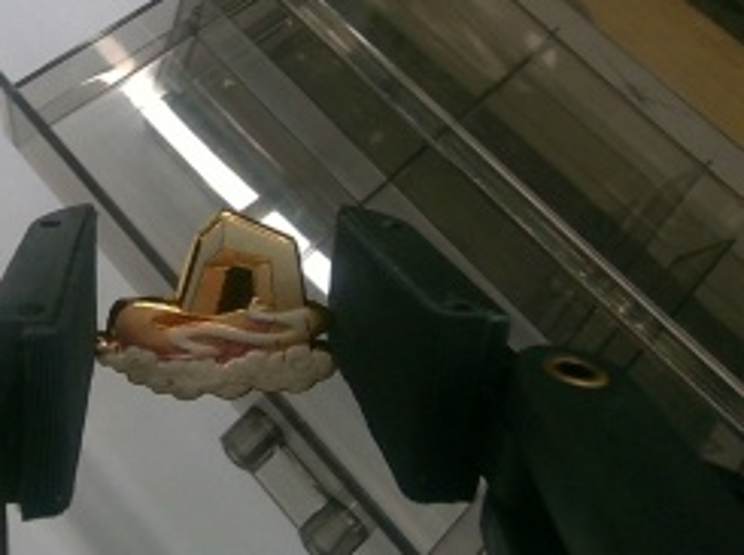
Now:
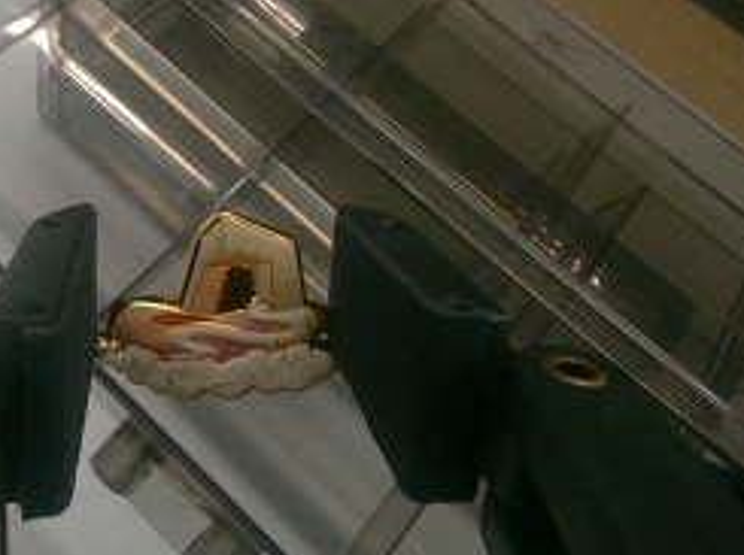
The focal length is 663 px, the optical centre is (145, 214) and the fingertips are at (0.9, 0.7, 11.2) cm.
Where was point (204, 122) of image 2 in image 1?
[324, 146]
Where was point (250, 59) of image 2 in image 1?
[369, 84]
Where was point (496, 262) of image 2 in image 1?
[596, 295]
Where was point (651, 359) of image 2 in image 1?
[731, 390]
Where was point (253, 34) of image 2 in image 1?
[369, 59]
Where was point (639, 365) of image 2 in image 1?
[719, 394]
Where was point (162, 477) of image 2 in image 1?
[284, 458]
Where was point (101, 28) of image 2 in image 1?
[226, 47]
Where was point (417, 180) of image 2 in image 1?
[527, 215]
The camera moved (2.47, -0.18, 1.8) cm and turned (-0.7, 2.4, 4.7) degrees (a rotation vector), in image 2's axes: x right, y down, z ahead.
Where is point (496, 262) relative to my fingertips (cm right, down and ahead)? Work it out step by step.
Match in image 1: (596, 295)
Lens distortion: small
Corrected for the turn = (596, 295) rotated by (0.7, -2.4, -4.7) degrees = (561, 250)
Disparity in x = 561 - 496 = 65 px
Pixels from centre = 561 - 145 = 416 px
Depth = (focal length * move right - pixels from centre * move ahead) / disparity = (663 * 2.47 - 416 * 1.8) / 65 = (1637.61 - 748.8) / 65 = 888.81 / 65 = 13.7 cm
Right of the camera = (x - centre x) * depth / focal length = (496 - 145) * 13.7 / 663 = 7.3 cm
Down from the camera = (y - centre y) * depth / focal length = (262 - 214) * 13.7 / 663 = 1.0 cm
Offset = (right, down, depth) - fingertips = (7.3, 1.0, 13.7) - (0.9, 0.7, 11.2) = (6.4, 0.3, 2.5) cm
Between the fingers? no
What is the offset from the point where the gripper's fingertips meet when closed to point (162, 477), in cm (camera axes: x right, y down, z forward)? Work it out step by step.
Match in image 1: (284, 458)
Lens distortion: small
Corrected for the turn = (284, 458) rotated by (0.7, -2.4, -4.7) degrees = (274, 436)
Disparity in x = 274 - 162 = 112 px
Pixels from centre = 274 - 145 = 129 px
Depth = (focal length * move right - pixels from centre * move ahead) / disparity = (663 * 2.47 - 129 * 1.8) / 112 = (1637.61 - 232.2) / 112 = 1405.41 / 112 = 12.5 cm
Right of the camera = (x - centre x) * depth / focal length = (162 - 145) * 12.5 / 663 = 0.3 cm
Down from the camera = (y - centre y) * depth / focal length = (477 - 214) * 12.5 / 663 = 5.0 cm
Offset = (right, down, depth) - fingertips = (0.3, 5.0, 12.5) - (0.9, 0.7, 11.2) = (-0.6, 4.3, 1.3) cm
Between the fingers? no
